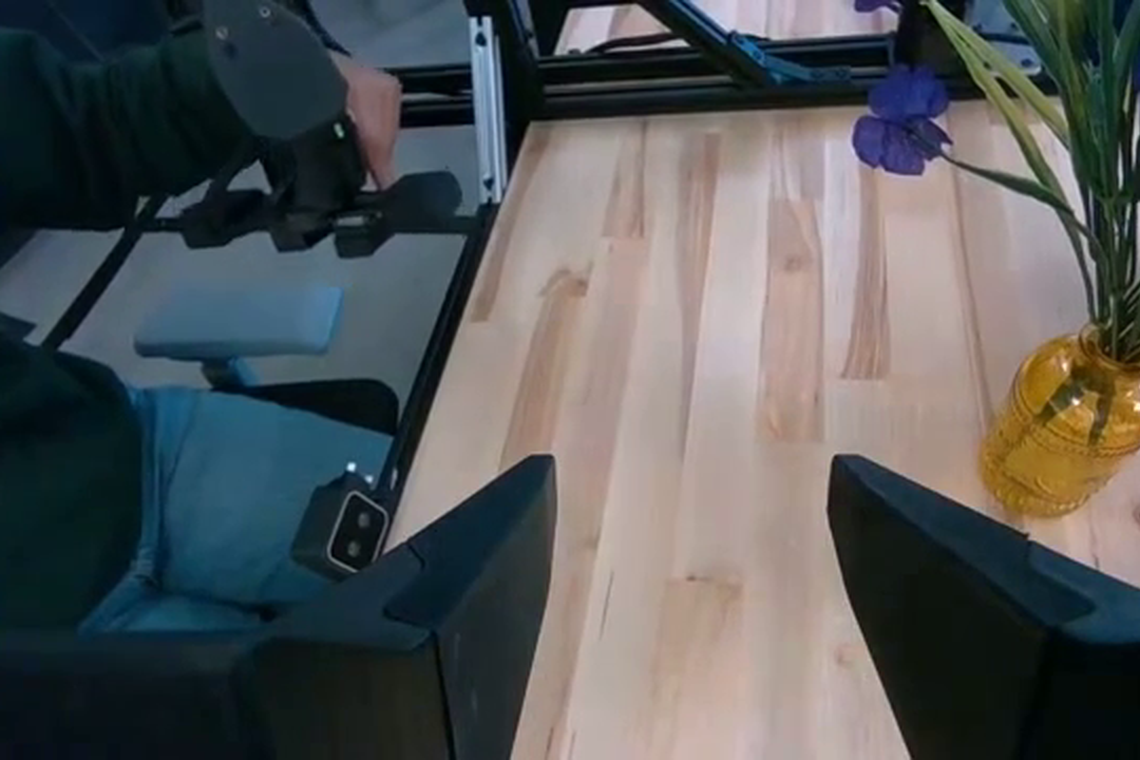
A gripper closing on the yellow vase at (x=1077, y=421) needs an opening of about 0.07 m.
